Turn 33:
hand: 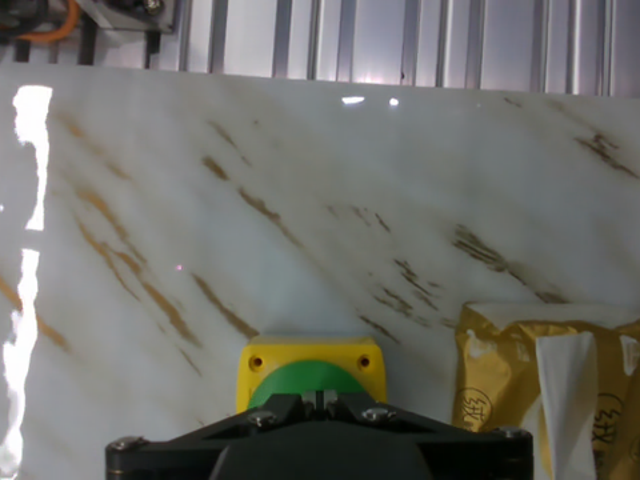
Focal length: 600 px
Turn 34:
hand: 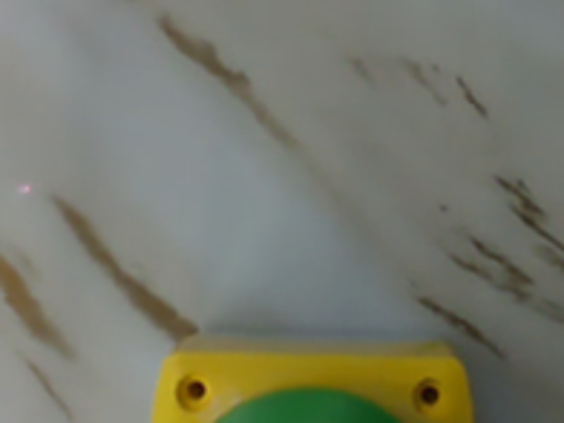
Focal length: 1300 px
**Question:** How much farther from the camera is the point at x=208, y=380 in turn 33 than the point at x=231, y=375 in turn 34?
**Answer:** 6.9 centimeters

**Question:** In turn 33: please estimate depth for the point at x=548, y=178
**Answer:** 36.6 centimeters

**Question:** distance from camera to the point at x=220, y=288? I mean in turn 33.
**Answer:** 36.5 centimeters

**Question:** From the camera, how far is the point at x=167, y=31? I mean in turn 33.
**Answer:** 37.4 centimeters

